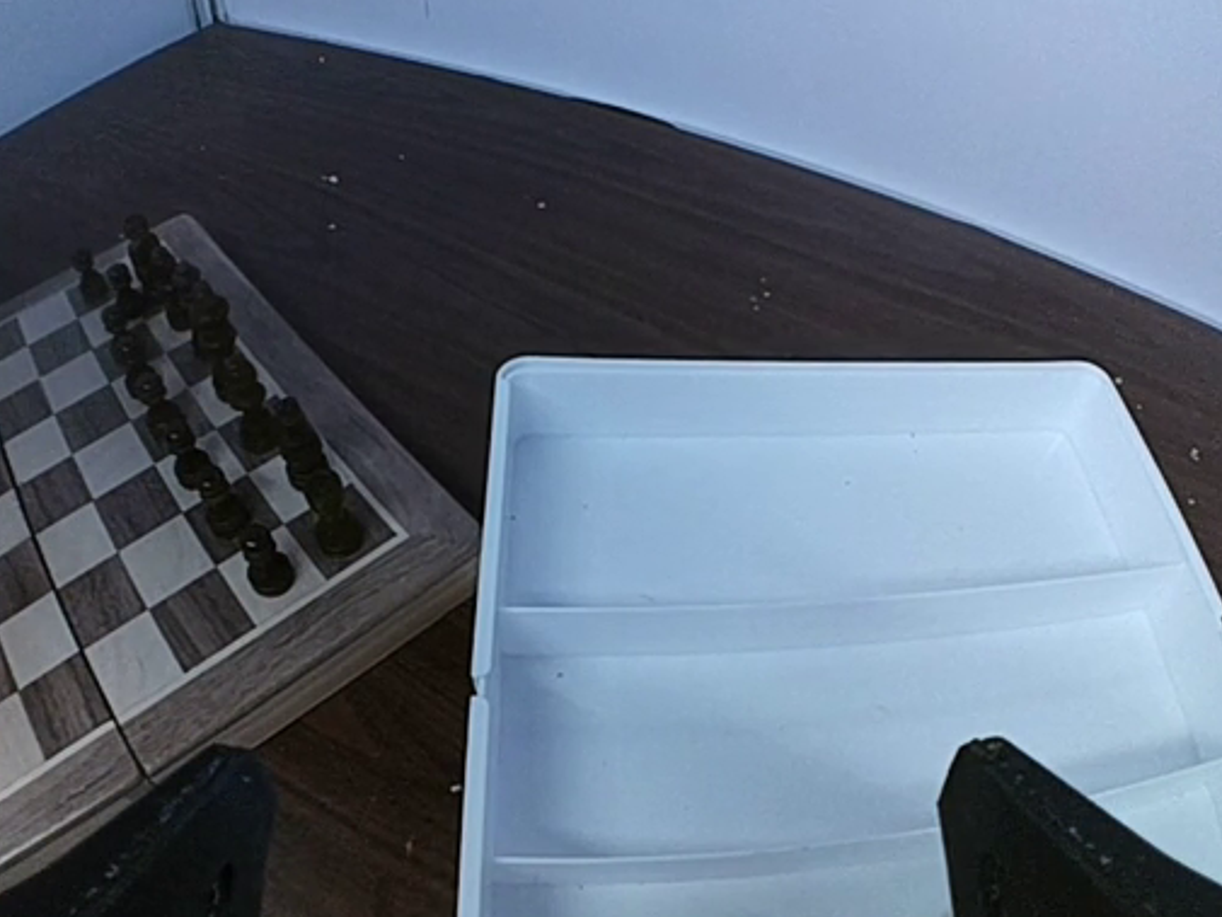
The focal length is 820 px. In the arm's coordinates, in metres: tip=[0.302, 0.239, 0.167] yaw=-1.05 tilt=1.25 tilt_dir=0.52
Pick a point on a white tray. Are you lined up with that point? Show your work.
White tray: at (826, 494)
Going straight down, the gripper lands: below the image
Error right in the image ≈ 0.091 m
Error up in the image ≈ 0.171 m
Image right, in the arm's axes = (cos(yaw), sin(yaw)) = (cos(-1.05), sin(-1.05)) = (0.498, -0.867)
Image up, in the arm's axes = (-sin(yaw), cos(yaw)) = (0.867, 0.498)
Move = error right × image right + error up × image up = 0.091 × (0.498, -0.867) + 0.171 × (0.867, 0.498) = (0.194, 0.006) m
Target = tip + move = (0.302, 0.239) + (0.194, 0.006) = (0.496, 0.245) m
Length of the move = √(0.194² + 0.006²) = 0.194 m
Lined up (within 0.02 m)? 0.194 ≥ 0.02, so no
